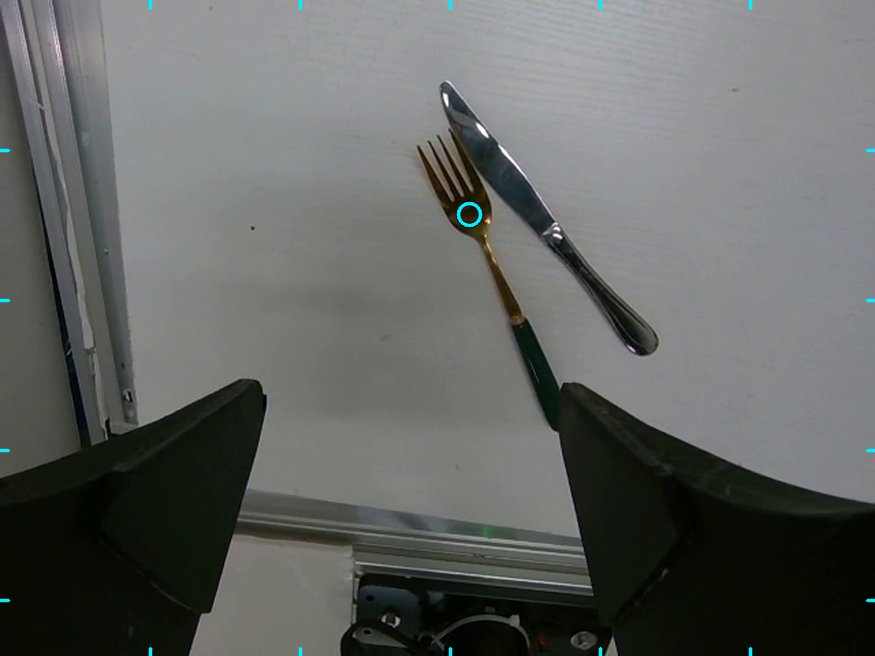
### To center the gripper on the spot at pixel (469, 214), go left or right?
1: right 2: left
1: right

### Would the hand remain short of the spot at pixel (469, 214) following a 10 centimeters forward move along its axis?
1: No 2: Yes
2: Yes

